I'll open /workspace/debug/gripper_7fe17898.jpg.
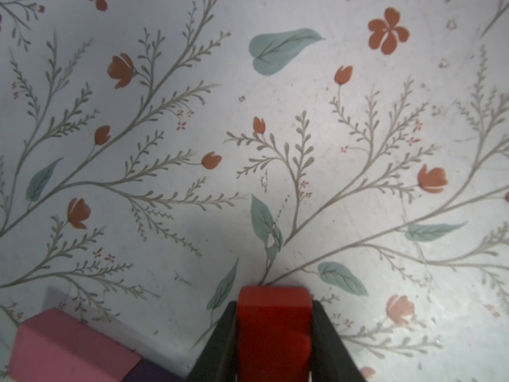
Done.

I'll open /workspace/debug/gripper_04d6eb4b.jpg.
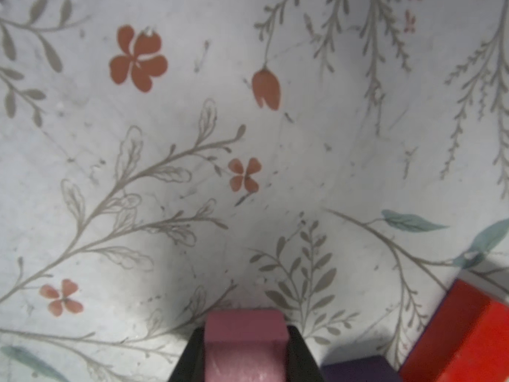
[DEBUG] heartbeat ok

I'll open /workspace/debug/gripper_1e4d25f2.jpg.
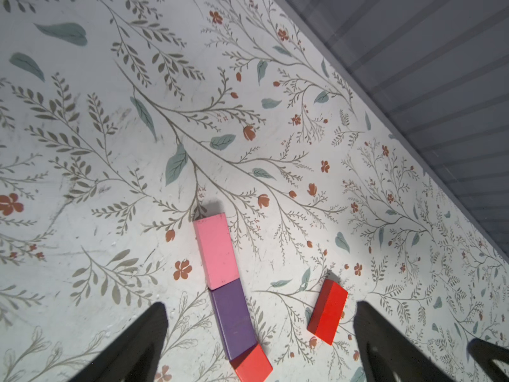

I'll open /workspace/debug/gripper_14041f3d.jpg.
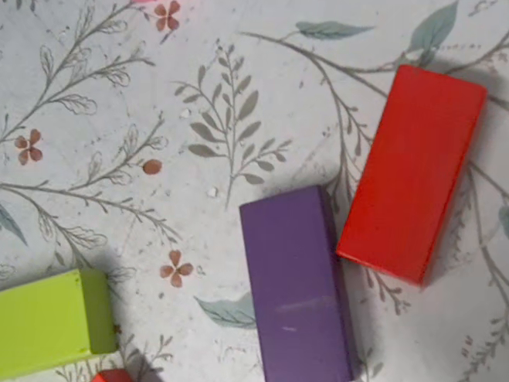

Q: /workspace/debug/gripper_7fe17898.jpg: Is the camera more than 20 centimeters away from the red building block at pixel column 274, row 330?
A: no
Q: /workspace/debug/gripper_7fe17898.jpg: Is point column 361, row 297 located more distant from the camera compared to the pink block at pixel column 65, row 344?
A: no
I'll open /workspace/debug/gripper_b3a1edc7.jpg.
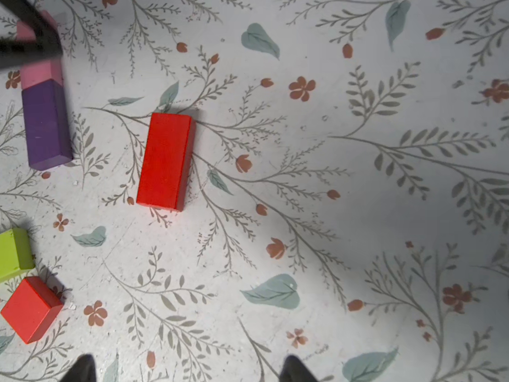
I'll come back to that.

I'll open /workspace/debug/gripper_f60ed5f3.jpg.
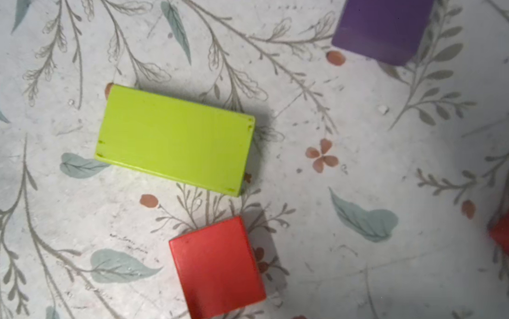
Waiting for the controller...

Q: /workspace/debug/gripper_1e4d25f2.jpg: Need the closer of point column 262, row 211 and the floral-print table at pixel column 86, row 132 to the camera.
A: floral-print table at pixel column 86, row 132
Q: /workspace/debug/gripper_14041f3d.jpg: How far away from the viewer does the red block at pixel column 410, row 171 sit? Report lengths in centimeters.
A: 15.8
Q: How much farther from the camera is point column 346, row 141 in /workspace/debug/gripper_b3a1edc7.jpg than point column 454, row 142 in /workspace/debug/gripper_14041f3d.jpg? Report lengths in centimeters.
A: 5.7
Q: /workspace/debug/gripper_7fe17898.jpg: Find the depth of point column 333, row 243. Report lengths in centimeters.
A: 9.2
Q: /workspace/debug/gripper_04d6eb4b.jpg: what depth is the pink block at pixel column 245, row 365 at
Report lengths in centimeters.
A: 7.9
